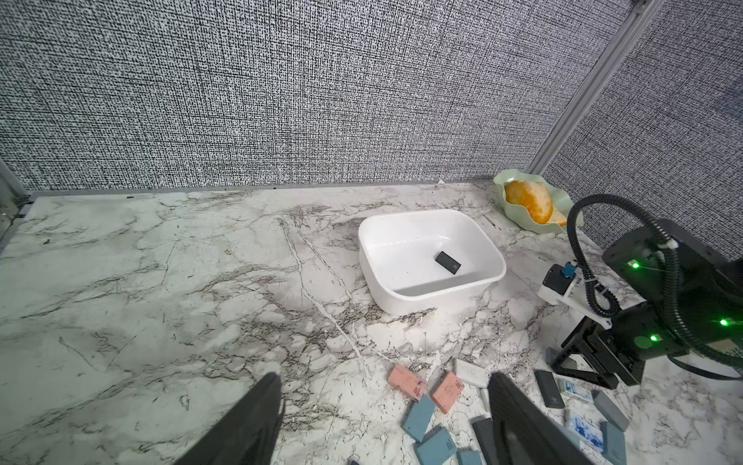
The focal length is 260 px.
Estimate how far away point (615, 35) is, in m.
0.651
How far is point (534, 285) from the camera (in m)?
0.514
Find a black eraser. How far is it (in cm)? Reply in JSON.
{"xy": [545, 380], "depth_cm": 37.4}
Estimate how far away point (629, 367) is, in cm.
31.5
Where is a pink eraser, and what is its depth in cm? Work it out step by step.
Pixel: (403, 380)
Edges: (392, 372), (423, 393)
Span in pixels = sqrt((423 - 392)^2 + (393 - 372)^2) = 37 px
Actual span ≈ 4.4 cm
Depth = focal length * actual span / span in pixels = 260 * 4.4 / 37 = 30.9 cm
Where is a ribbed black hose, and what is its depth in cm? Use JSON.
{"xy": [671, 315], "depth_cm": 26.6}
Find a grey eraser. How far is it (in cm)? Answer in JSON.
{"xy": [607, 407], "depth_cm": 36.7}
